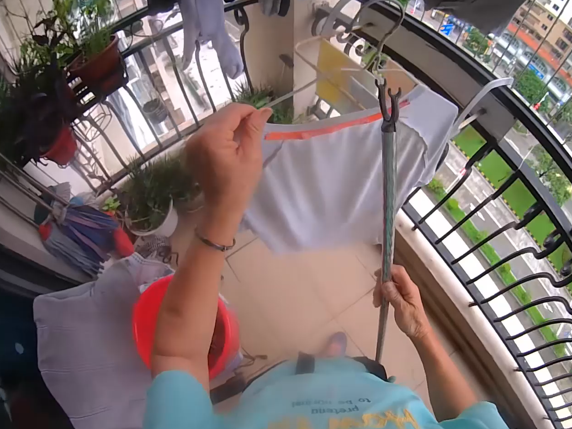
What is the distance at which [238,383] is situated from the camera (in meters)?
0.774

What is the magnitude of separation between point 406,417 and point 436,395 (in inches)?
9.30

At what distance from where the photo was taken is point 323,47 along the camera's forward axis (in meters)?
0.761

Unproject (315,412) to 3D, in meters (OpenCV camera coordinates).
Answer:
(0.024, 0.207, 0.240)

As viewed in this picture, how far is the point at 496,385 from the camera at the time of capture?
102.7 cm

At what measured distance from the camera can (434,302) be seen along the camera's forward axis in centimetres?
126.8

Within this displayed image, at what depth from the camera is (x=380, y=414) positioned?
0.221 metres

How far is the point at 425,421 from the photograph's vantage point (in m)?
0.231

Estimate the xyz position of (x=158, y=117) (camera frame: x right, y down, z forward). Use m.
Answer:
(-0.703, -0.523, 1.351)

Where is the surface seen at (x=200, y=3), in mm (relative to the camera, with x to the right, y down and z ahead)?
(-239, -531, 542)

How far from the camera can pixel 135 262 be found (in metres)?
0.932

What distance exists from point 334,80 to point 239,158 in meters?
0.677

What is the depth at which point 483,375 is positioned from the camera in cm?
110.4

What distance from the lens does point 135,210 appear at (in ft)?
4.703
